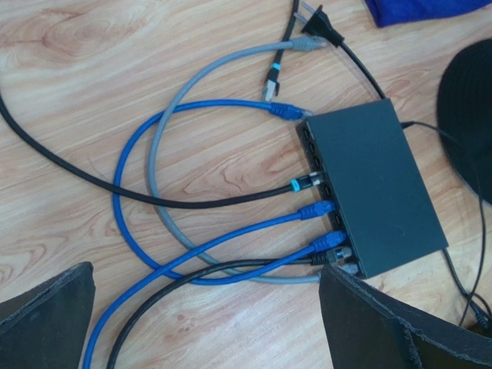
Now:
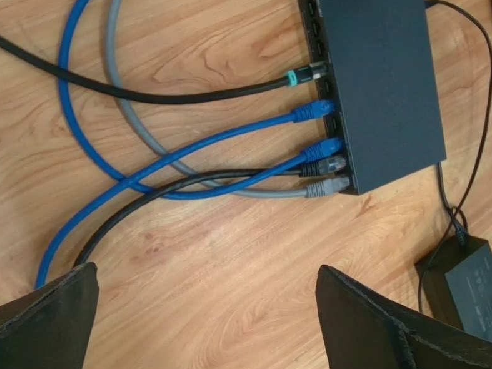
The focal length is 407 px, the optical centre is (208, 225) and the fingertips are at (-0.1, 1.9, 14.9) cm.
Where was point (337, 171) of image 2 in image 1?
[345, 260]
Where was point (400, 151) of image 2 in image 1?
[401, 240]
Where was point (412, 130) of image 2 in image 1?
[409, 223]
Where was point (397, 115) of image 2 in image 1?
[393, 210]
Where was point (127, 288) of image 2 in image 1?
[161, 364]
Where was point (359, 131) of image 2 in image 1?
[358, 224]
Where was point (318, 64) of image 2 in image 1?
[316, 173]
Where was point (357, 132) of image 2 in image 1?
[357, 225]
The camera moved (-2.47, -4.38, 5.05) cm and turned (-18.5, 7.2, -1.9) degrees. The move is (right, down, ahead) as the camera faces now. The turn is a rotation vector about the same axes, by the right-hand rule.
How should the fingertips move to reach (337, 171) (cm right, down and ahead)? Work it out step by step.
In image 1: (345, 260)
Lens distortion: small
With the camera's turn undone = (345, 260) rotated by (18.5, -7.2, 1.9) degrees = (293, 131)
Disparity in x = 293 - 337 = -44 px
Pixels from centre = 293 - 208 = 85 px
Depth = (focal length × move right - pixels from centre × move ahead) / disparity = (407 × (-2.47) - 85 × 5.05) / (-44) = (-1005.29 - 429.25) / (-44) = -1434.54 / (-44) = 32.6 cm
Right of the camera = (x - centre x) × depth / focal length = (337 - 208) × 32.6 / 407 = 10.3 cm
Down from the camera = (y - centre y) × depth / focal length = (171 - 225) × 32.6 / 407 = -4.3 cm
From the fingertips = (right, down, depth) - fingertips = (10.3, -4.3, 32.6) - (-0.1, 1.9, 14.9) = (10.4, -6.2, 17.7) cm
Is that point where the fingertips would close? no
